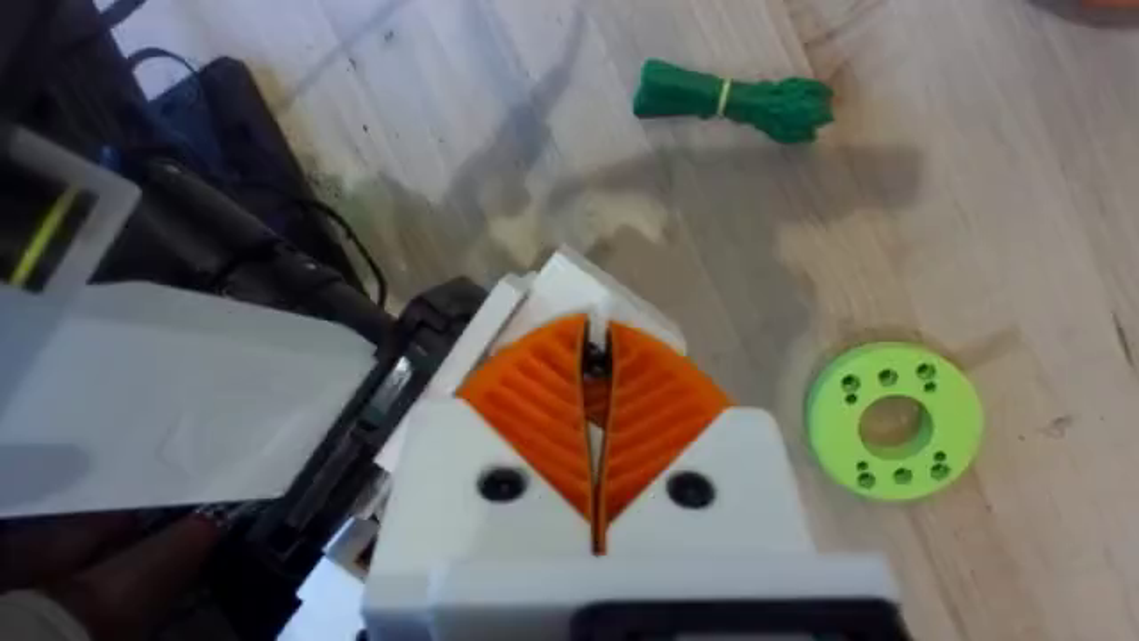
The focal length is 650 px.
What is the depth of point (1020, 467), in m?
0.36
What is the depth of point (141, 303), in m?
0.14
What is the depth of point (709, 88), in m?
0.33
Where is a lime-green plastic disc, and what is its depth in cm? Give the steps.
Pixel: (899, 470)
Endpoints: (894, 342), (894, 499)
Apparent span = 499 - 342 = 157 px
Actual span ~ 8.9 cm
Depth = focal length * actual span / apparent span = 650 * 8.9 / 157 = 36.8 cm
